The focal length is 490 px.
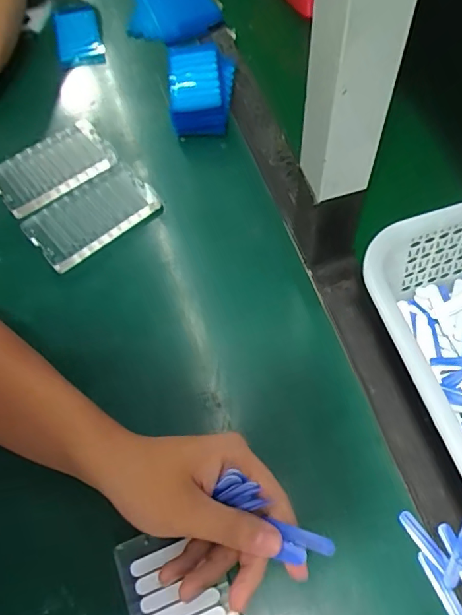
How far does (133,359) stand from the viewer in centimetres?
42.6

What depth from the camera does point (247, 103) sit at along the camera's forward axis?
592 mm

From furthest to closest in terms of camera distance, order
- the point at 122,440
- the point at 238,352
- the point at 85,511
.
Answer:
the point at 238,352, the point at 85,511, the point at 122,440

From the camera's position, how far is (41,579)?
0.34 metres

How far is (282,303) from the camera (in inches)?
17.52

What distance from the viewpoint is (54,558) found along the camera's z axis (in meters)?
0.34

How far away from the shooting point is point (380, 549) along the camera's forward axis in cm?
33.2

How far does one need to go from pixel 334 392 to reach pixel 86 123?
397 millimetres

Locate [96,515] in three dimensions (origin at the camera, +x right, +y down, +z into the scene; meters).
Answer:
(-0.096, 0.150, 0.350)

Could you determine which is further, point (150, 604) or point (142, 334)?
point (142, 334)

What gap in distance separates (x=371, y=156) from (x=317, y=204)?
0.172 ft

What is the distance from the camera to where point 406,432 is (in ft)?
1.22

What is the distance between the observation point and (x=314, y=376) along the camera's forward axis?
1.338ft

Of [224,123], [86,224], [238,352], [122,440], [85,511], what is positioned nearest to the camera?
[122,440]

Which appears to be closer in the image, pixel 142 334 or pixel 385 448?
pixel 385 448

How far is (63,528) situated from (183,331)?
179mm

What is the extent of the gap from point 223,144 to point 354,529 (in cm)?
39.6

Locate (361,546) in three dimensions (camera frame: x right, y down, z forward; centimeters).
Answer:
(9.4, 17.2, 33.6)

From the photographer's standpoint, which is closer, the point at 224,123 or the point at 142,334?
the point at 142,334

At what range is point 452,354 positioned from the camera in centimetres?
39.5

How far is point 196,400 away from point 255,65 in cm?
57.0

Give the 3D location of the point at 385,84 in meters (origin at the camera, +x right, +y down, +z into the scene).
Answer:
(0.091, -0.131, 0.291)

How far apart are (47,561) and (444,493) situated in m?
0.29
